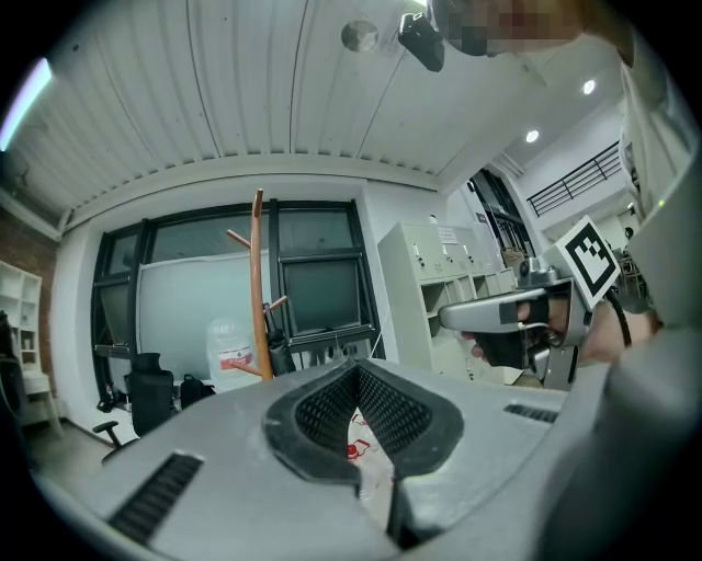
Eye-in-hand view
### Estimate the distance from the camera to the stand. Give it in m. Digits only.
0.46

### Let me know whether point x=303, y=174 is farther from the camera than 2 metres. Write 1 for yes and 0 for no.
0

